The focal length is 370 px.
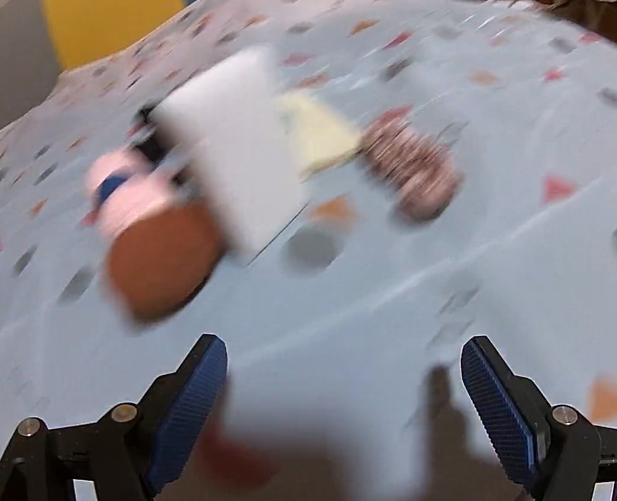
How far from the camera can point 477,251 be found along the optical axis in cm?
16.4

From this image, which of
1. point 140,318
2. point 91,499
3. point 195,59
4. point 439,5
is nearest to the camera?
point 91,499

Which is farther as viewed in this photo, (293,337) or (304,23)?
(304,23)

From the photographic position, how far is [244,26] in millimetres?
428

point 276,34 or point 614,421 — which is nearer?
point 614,421

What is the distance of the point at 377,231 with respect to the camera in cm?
18.8

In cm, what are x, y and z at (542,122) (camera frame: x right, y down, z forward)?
(17.0, -9.4, 21.5)

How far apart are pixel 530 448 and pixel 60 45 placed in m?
1.125

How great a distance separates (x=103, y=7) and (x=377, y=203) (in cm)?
95.5

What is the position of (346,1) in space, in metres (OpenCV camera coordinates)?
(0.046, -0.349, 0.424)

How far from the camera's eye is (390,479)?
0.111m

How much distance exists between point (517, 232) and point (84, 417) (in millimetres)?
246

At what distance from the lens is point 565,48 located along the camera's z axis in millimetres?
287

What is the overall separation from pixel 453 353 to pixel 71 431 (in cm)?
13.6

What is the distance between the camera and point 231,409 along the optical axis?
0.468 ft

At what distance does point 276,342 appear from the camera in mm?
160

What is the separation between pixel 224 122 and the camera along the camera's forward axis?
0.489 feet

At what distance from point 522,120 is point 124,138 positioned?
374 mm

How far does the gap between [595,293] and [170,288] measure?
205 millimetres

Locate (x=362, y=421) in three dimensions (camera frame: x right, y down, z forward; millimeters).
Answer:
(20, 66, 128)

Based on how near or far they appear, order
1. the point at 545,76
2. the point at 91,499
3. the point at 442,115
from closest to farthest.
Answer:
the point at 91,499
the point at 442,115
the point at 545,76

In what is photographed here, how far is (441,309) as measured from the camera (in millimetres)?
150

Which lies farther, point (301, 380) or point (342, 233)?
point (342, 233)
